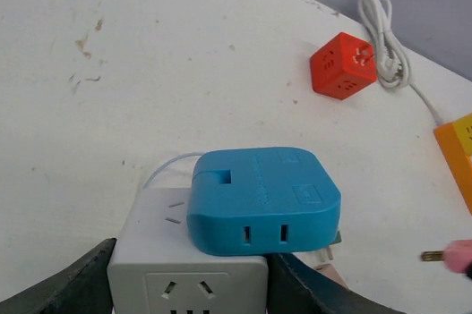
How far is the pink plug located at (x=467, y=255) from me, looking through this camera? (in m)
0.235
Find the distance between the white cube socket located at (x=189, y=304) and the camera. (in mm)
127
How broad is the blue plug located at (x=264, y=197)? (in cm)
5.4
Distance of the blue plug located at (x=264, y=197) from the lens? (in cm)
12.5
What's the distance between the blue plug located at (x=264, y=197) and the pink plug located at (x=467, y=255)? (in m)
0.195
